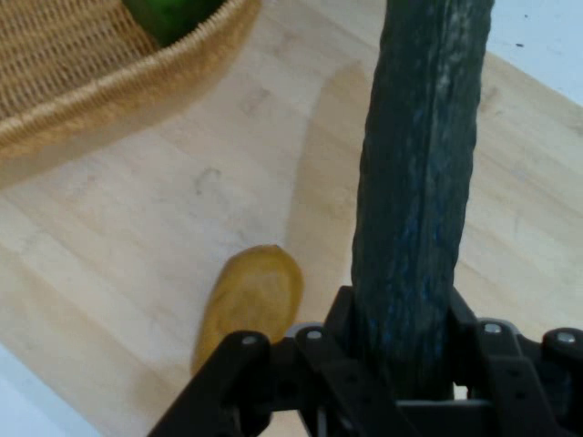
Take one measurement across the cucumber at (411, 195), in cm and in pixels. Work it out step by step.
Physical size ≈ 3.0 cm
Opposite edges: (358, 190), (466, 201)
Size in pixels = √((466 - 358)² + (201 - 190)²) = 109 px
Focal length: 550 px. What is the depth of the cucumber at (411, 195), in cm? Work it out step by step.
Depth = focal length · physical size / size in pixels = 550 · 3.0 / 109 = 15.1 cm
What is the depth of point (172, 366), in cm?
33.0
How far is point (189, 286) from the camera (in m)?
0.35
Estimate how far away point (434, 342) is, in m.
0.15
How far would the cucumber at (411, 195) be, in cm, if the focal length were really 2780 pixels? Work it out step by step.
Depth = focal length · physical size / size in pixels = 2780 · 3.0 / 109 = 76.5 cm
